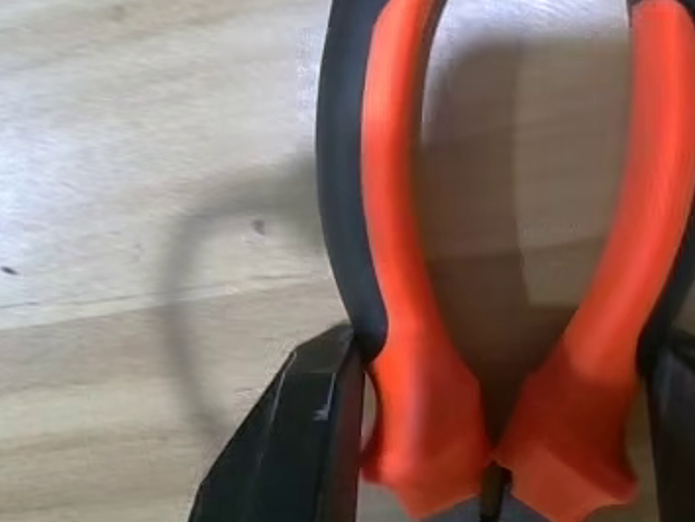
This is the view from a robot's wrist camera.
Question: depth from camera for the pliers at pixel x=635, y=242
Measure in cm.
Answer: approximately 10.3 centimeters

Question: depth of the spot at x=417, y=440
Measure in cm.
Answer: approximately 11.1 centimeters

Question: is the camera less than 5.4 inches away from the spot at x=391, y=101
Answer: yes

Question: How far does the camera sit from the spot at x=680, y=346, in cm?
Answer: approximately 10.7 centimeters

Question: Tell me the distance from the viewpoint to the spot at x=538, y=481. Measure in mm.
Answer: approximately 111 millimeters

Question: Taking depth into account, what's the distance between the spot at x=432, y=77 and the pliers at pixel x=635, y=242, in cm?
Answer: approximately 4.1 centimeters

